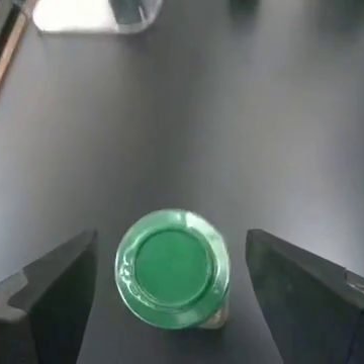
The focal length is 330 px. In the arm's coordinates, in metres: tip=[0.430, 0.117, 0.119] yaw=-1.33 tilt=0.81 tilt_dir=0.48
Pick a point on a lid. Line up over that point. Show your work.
Lid: pixel (170, 268)
Spot straight below the gripper: (180, 251)
Gap right in the picture ~ -0.005 m
Gap up in the picture ~ -0.006 m
Picture right, in the arm's axes = (cos(yaw), sin(yaw)) = (cos(-1.33), sin(-1.33)) = (0.238, -0.971)
Picture up, in the arm's axes = (-sin(yaw), cos(yaw)) = (0.971, 0.238)
Move = gap right * picture right + gap up * picture up = -0.005 * (0.238, -0.971) + (-0.006) * (0.971, 0.238) = (-0.007, 0.003) m
Goal = tip + move = (0.430, 0.117) + (-0.007, 0.003) = (0.423, 0.120) m
Length of the move = sqrt((-0.007)**2 + 0.003**2) = 0.008 m
Already lined up (within 0.02 m)? 0.008 < 0.02, so yes
